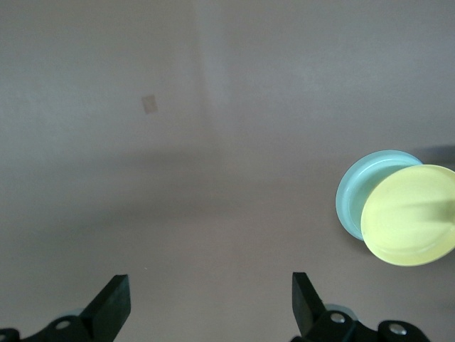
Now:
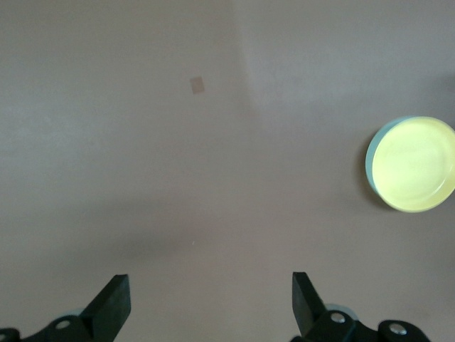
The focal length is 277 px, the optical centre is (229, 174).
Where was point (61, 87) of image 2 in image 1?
[4, 101]
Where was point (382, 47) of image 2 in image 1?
[363, 68]
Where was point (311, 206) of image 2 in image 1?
[271, 239]
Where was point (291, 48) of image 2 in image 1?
[257, 66]
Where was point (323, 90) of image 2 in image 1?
[291, 116]
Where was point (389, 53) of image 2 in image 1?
[372, 76]
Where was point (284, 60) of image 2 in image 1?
[248, 79]
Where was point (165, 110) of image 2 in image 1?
[115, 131]
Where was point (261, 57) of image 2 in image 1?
[222, 75]
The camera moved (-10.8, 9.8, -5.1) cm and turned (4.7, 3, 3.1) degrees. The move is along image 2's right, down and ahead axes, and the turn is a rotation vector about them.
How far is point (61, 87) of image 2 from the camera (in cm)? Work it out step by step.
Match in image 1: (4, 101)
Lens distortion: small
Without the rotation = (4, 101) rotated by (-4.7, -3, -3.1) degrees = (-20, 135)
Parallax in x = -20 − 61 = -81 px
Pixels from centre = -20 − 229 = -249 px
Depth = (focal length × move right − pixels from centre × move ahead) / parallax = (277 × (-10.8) − (-249) × (-5.1)) / (-81) = (-2991.6 − 1269.9) / (-81) = -4261.5 / (-81) = 52.6 cm
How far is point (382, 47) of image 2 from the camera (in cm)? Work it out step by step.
Match in image 1: (363, 68)
Lens distortion: small
Without the rotation = (363, 68) rotated by (-4.7, -3, -3.1) degrees = (337, 89)
Parallax in x = 337 − 382 = -45 px
Pixels from centre = 337 − 229 = 108 px
Depth = (focal length × move right − pixels from centre × move ahead) / parallax = (277 × (-10.8) − 108 × (-5.1)) / (-45) = (-2991.6 − (-550.8)) / (-45) = -2440.8 / (-45) = 54.2 cm
